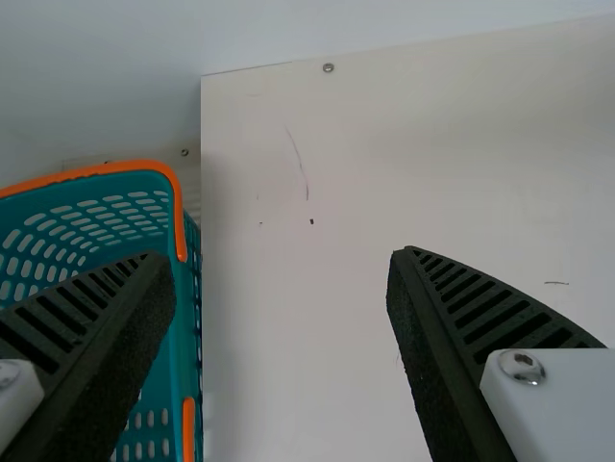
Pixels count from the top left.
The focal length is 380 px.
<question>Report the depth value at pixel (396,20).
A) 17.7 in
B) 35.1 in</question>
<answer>A</answer>
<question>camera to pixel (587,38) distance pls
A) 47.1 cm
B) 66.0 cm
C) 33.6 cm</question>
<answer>A</answer>
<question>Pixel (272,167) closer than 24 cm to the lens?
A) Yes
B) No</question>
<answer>B</answer>
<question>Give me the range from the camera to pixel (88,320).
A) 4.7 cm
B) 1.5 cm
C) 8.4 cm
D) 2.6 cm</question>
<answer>C</answer>
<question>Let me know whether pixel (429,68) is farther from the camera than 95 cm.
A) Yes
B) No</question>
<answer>B</answer>
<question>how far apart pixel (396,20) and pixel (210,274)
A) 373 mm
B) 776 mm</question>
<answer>A</answer>
